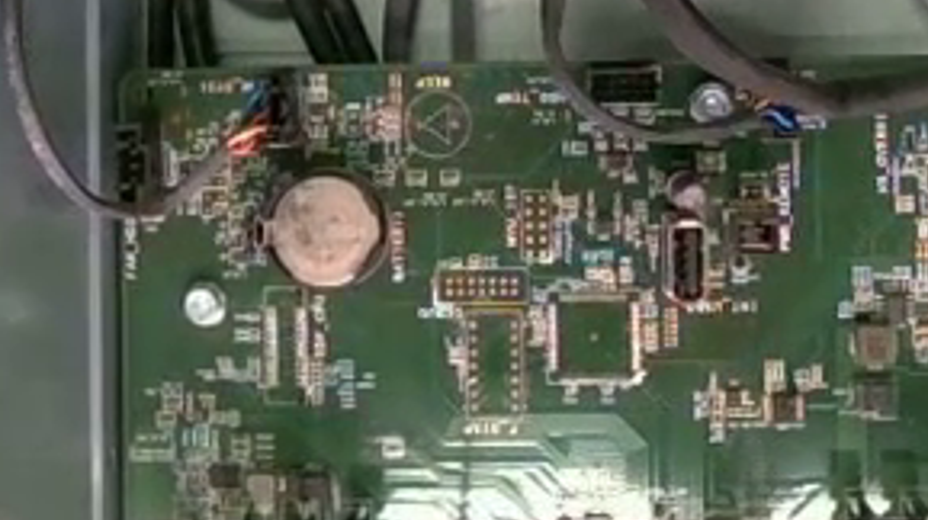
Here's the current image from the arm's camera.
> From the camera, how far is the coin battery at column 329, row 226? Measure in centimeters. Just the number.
22.9
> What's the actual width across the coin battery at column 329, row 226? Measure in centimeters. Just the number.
2.2
